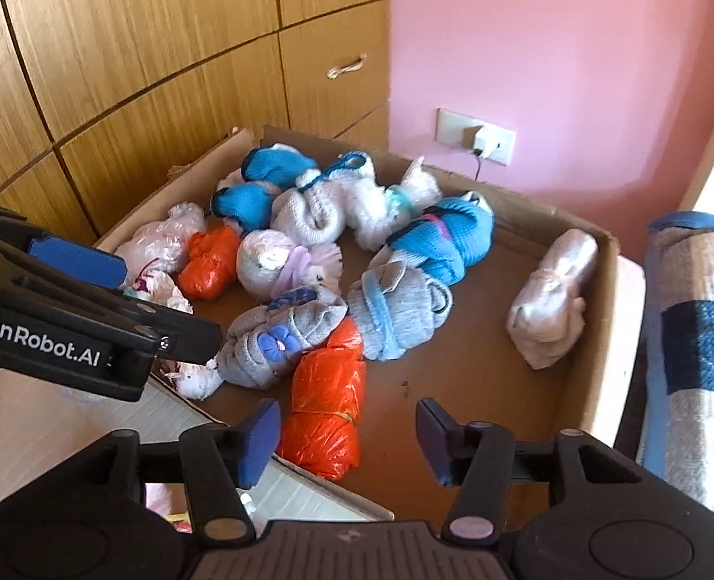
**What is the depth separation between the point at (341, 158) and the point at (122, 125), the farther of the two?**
~2.4 in

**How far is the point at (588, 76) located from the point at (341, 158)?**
~23.3 in

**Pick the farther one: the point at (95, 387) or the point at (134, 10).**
the point at (134, 10)

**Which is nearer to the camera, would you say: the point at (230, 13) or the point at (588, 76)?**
the point at (230, 13)

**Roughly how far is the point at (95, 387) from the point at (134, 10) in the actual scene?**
~15.6 in

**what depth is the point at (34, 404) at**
~8.7 in

